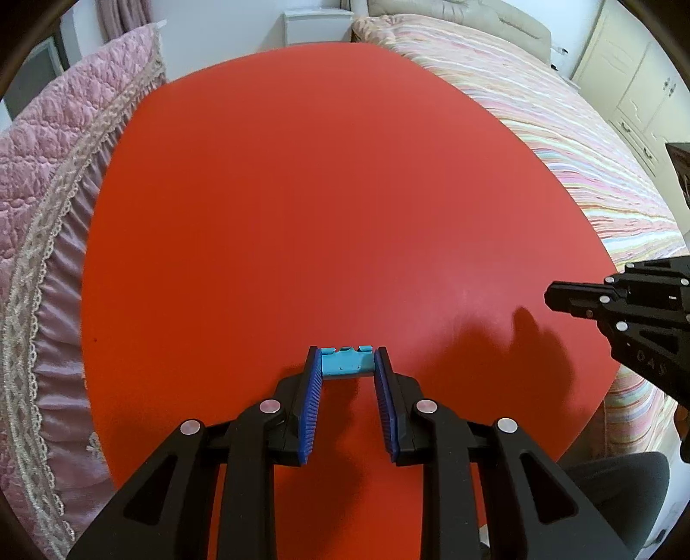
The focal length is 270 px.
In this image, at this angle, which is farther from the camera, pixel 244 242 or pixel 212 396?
pixel 244 242

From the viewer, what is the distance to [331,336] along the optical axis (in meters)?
0.148

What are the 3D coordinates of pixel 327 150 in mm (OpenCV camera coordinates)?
(-18, -127, 213)

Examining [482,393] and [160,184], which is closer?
[482,393]

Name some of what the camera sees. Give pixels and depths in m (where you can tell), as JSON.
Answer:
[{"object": "white nightstand", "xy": [317, 26]}, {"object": "pink quilted bed", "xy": [51, 163]}, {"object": "striped bed", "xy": [581, 142]}, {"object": "red table", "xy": [301, 215], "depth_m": 0.181}]

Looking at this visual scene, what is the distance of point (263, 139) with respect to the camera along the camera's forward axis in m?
0.217

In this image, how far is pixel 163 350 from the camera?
0.135 metres

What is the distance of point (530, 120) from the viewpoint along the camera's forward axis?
43.1cm

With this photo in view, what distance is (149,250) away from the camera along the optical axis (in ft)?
0.531

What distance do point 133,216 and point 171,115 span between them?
0.662 ft

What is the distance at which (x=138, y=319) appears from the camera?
0.141 meters

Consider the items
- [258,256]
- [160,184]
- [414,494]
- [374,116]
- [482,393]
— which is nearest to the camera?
[414,494]

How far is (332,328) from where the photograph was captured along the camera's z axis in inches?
5.91

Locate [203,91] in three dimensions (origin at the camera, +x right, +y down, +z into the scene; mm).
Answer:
(-224, -309, 276)

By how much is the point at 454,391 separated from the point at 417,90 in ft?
1.250

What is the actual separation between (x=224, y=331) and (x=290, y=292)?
0.046 metres

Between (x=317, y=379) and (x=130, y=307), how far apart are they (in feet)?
0.496

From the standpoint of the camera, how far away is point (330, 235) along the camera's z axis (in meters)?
0.175
